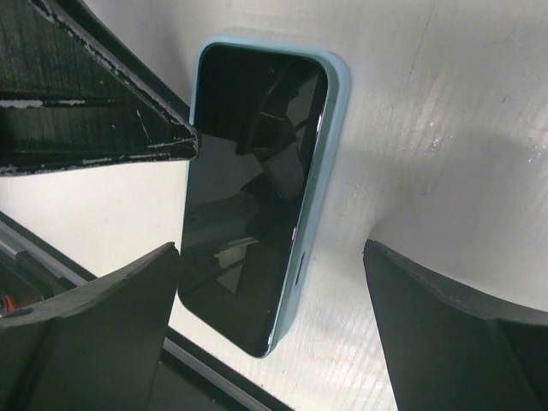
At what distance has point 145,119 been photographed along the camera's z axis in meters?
0.133

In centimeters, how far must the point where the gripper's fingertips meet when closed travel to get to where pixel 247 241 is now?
2.2

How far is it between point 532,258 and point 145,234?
214mm

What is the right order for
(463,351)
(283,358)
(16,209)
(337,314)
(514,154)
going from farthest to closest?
(16,209) → (283,358) → (337,314) → (514,154) → (463,351)

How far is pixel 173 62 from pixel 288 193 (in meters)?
0.102

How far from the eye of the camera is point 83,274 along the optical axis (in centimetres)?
28.5

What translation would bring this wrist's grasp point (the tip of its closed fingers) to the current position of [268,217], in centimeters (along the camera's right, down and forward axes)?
(-0.2, -1.4, 0.8)

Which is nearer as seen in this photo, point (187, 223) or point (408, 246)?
point (408, 246)

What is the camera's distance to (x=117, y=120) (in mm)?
129

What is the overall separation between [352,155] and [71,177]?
0.727 ft

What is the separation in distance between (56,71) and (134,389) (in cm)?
10.9

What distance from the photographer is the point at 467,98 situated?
12.1cm

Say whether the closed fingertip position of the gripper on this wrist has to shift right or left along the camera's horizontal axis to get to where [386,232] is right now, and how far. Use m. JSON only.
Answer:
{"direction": "right", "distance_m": 0.051}

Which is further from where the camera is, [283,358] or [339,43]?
[283,358]

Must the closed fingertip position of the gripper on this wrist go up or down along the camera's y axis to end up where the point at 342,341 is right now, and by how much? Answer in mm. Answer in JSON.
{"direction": "down", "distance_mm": 50}

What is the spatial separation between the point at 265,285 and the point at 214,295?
0.122 feet

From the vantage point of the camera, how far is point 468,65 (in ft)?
0.389

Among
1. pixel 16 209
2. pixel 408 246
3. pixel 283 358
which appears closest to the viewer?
pixel 408 246

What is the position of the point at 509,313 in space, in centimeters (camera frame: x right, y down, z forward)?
(5.1, 2.2, 7.2)

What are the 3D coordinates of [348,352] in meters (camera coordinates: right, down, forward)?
(0.038, 0.074, 0.172)

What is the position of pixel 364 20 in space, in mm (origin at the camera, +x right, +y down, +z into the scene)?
(35, -75, 131)

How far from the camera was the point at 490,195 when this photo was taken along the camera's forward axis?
0.125 meters

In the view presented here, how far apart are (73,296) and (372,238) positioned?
0.383 feet

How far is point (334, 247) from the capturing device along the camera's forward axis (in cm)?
16.2

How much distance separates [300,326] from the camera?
184 mm

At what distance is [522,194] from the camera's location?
0.120m
